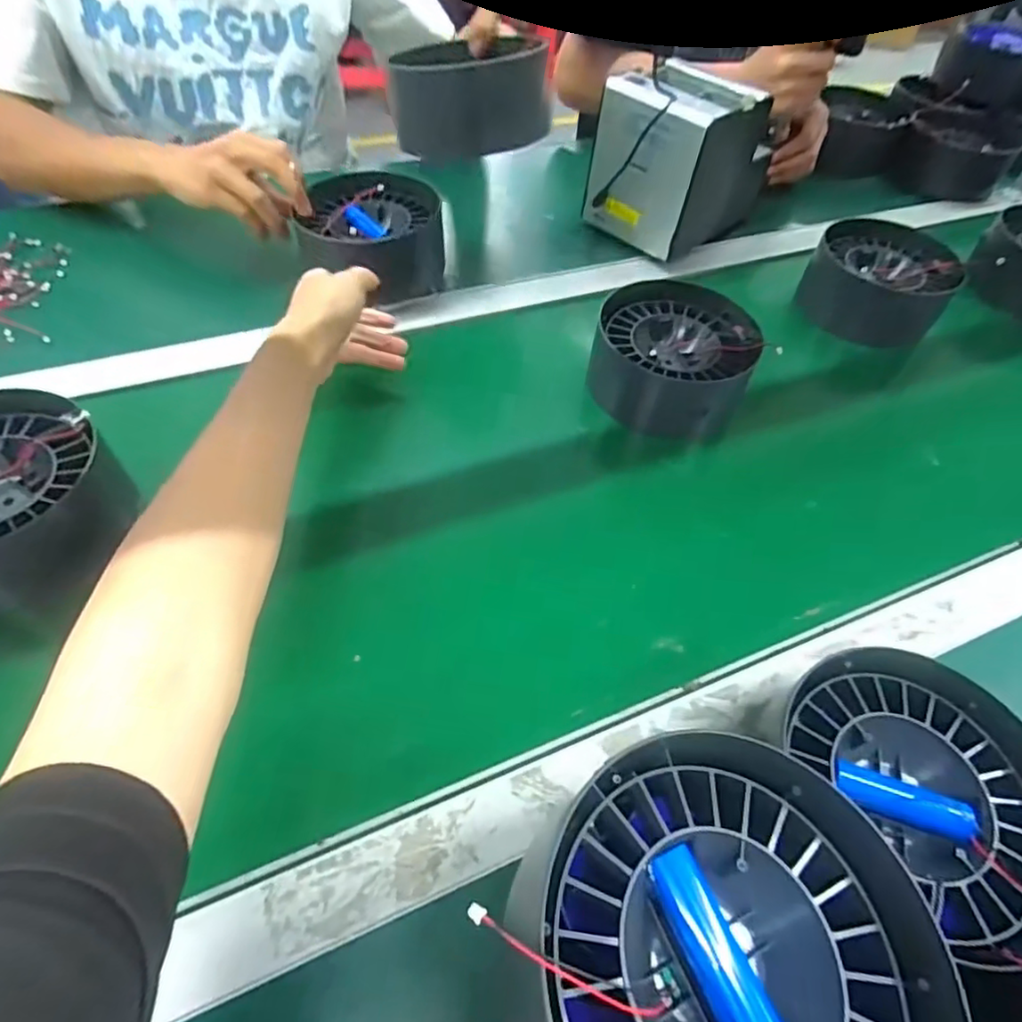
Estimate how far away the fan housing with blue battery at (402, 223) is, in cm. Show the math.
Edge pixels: (295, 233), (444, 233)
Real span ≈ 14.9 cm
Span in the image = 444 - 295 = 149 px
Focal length ≈ 600 px
Distance = focal length * real span / span in the image = 600 * 14.9 / 149 = 60.0 cm
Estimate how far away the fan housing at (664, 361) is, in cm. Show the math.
Edge pixels: (588, 361), (758, 361)
Real span ≈ 16.0 cm
Span in the image = 758 - 588 = 170 px
Distance = focal length * real span / span in the image = 600 * 16.0 / 170 = 56.5 cm
